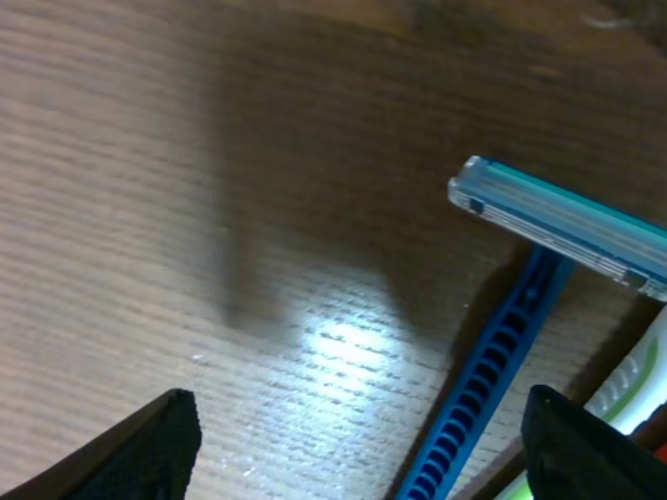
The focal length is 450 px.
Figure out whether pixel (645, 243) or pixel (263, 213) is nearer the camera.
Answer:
Pixel (645, 243).
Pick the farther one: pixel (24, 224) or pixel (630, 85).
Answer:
Pixel (24, 224).
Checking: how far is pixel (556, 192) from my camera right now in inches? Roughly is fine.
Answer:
About 3in.
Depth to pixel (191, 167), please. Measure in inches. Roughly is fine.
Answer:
About 4in.
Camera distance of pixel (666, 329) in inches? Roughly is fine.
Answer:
About 4in.
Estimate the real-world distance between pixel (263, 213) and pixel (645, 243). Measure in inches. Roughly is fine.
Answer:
About 3in.
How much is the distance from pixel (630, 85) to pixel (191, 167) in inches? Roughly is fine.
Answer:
About 4in.
